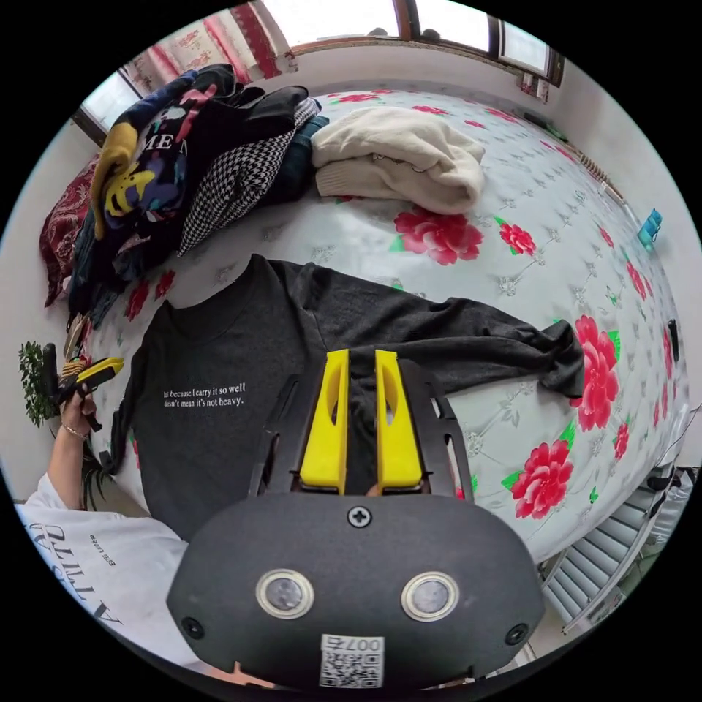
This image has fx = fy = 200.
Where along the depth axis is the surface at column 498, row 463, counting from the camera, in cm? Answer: 23.5
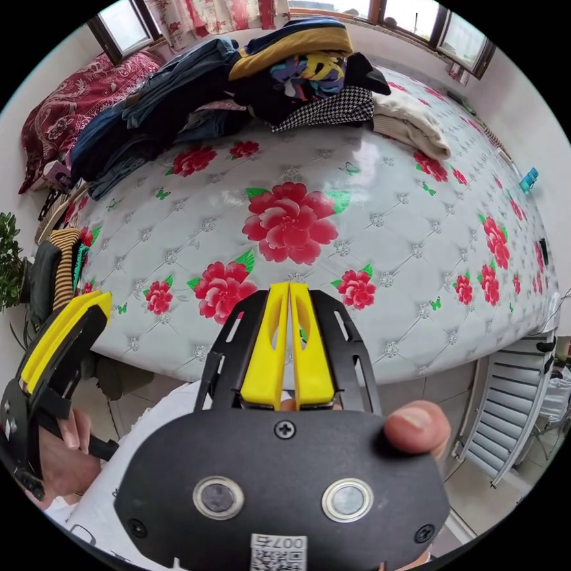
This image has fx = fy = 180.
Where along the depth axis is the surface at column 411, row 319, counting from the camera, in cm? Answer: 37.7
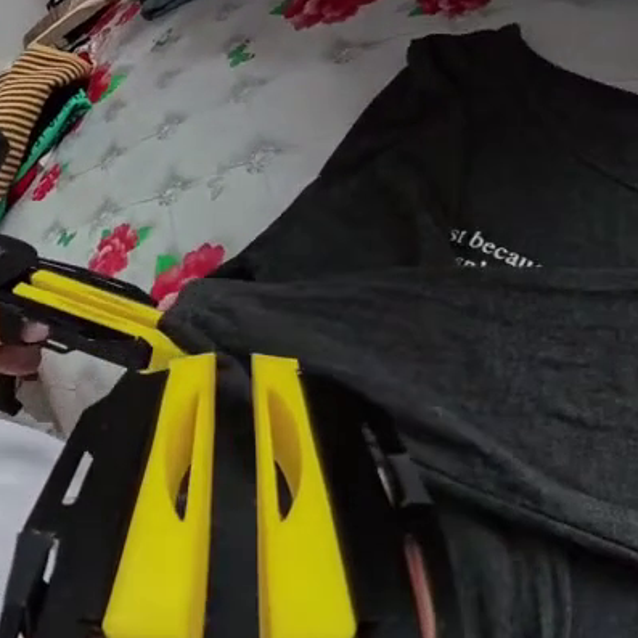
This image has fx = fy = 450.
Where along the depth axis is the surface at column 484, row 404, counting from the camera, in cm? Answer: 26.0
